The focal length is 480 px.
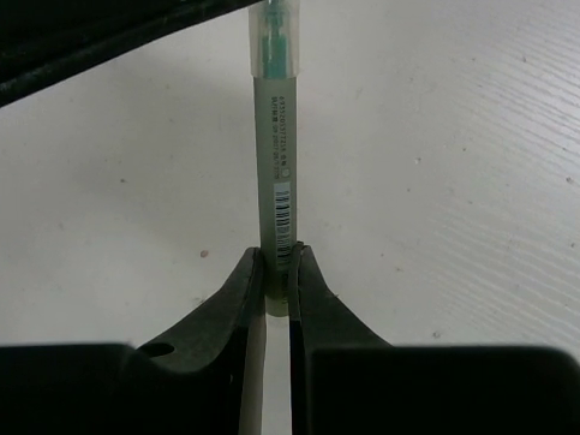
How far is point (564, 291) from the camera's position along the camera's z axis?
20.1 cm

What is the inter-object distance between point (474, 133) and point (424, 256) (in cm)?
6.1

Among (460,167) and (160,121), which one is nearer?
(460,167)

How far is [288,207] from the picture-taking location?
13.2 centimetres

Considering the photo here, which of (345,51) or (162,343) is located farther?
(345,51)

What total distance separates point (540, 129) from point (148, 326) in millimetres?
232

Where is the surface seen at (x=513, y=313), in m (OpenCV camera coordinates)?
(0.099, 0.042, 0.209)

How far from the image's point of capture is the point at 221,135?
260mm

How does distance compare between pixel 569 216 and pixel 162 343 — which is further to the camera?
pixel 569 216

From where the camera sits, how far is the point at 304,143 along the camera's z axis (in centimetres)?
24.3

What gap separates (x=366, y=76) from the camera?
0.230 meters

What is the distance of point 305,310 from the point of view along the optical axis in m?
0.093

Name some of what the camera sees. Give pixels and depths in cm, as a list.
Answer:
- green-tipped pen [276,144]: 12.3 cm

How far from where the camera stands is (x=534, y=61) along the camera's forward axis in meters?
0.202

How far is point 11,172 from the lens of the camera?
0.320 meters

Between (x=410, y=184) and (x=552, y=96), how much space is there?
0.072 m

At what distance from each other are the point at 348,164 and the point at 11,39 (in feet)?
0.576

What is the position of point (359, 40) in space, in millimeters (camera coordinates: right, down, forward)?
(35, -88, 230)
